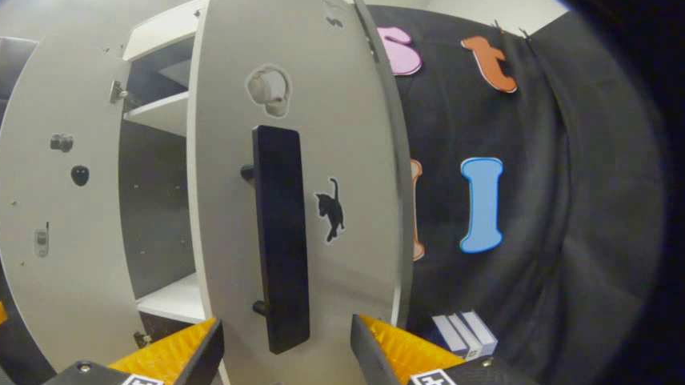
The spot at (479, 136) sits 66.6 centimetres from the camera.
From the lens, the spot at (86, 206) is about 26.1 centimetres away.
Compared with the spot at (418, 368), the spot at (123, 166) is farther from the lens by 28.8 centimetres.
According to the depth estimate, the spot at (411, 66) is 68.9 centimetres from the camera.
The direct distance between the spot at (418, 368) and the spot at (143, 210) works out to 58.3 centimetres.
